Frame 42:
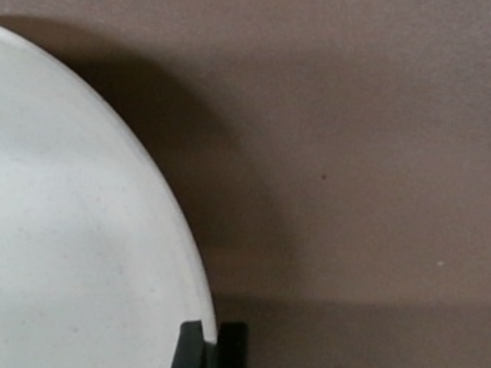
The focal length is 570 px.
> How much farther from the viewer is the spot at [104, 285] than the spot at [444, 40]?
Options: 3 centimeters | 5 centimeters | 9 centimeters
3 centimeters
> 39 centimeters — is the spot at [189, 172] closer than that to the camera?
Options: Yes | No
Yes
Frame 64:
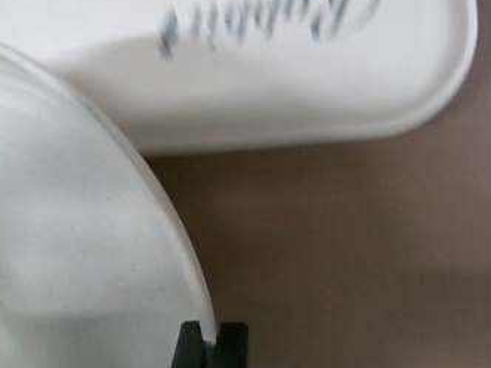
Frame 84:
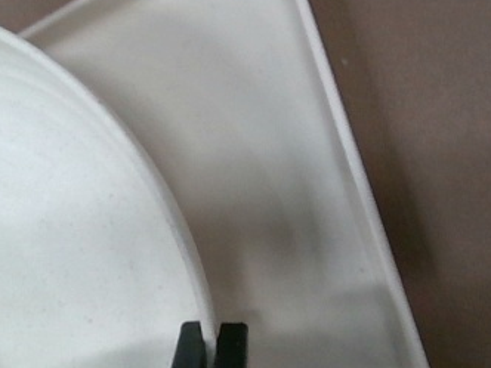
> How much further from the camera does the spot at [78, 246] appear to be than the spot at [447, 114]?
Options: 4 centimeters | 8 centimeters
4 centimeters
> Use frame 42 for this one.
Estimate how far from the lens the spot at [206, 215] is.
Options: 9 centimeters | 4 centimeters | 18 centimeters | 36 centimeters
18 centimeters
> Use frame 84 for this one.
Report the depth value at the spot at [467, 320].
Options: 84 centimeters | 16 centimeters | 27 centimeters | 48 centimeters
16 centimeters
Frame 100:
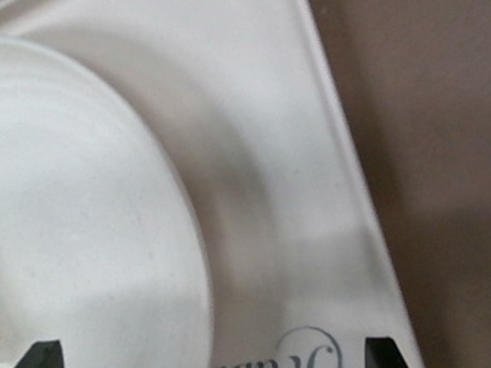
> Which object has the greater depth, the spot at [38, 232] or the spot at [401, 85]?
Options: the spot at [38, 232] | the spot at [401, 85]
the spot at [38, 232]
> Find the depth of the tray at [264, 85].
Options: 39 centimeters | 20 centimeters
20 centimeters
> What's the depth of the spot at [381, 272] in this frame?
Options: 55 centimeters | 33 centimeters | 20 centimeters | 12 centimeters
20 centimeters
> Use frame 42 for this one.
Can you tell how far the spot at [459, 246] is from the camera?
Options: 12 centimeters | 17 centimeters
17 centimeters
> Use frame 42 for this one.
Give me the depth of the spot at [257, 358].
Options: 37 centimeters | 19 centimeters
19 centimeters
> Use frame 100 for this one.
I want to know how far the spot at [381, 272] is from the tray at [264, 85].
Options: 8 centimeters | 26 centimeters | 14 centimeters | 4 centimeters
8 centimeters
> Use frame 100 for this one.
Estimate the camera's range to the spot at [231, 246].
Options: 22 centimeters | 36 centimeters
22 centimeters
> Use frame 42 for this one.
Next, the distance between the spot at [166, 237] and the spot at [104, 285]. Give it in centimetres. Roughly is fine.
3 centimeters
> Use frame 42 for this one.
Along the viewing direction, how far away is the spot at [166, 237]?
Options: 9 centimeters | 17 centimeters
17 centimeters
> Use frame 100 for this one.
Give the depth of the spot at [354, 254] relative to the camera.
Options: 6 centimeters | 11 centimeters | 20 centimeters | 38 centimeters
20 centimeters
